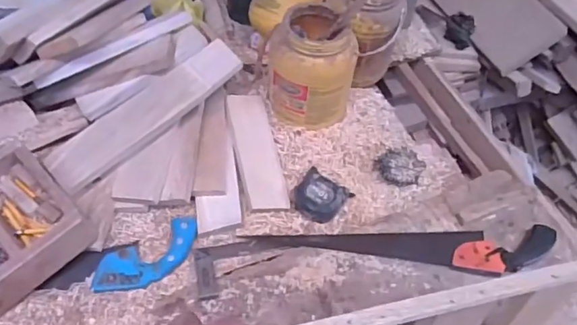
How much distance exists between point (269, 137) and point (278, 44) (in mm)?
172

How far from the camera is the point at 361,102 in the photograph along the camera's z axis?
1.06 m

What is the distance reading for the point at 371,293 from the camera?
0.79m

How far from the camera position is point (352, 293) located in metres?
0.78

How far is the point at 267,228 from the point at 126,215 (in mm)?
237

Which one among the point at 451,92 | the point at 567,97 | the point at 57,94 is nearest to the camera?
the point at 57,94

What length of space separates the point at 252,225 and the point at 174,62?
31.4cm

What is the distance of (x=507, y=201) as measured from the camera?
0.88 meters

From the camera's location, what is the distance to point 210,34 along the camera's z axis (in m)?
1.07

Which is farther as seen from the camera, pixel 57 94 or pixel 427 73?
pixel 427 73

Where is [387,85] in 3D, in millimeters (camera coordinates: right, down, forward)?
(266, -206, 1374)

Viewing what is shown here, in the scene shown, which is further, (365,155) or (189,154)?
(365,155)

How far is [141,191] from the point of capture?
828 mm

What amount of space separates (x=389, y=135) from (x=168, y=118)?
0.44 meters

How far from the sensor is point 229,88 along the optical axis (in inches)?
39.64

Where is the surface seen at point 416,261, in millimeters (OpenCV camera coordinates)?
(207, 160, 824)

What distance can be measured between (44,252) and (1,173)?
153 mm

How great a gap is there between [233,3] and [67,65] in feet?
1.46

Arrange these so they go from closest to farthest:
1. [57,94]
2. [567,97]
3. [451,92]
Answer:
1. [57,94]
2. [451,92]
3. [567,97]

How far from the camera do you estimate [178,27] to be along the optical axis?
0.94m

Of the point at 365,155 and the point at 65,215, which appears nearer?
the point at 65,215

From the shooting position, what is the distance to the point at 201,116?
912 millimetres

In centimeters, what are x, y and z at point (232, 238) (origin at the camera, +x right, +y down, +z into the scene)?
(-9.5, 12.8, 85.9)
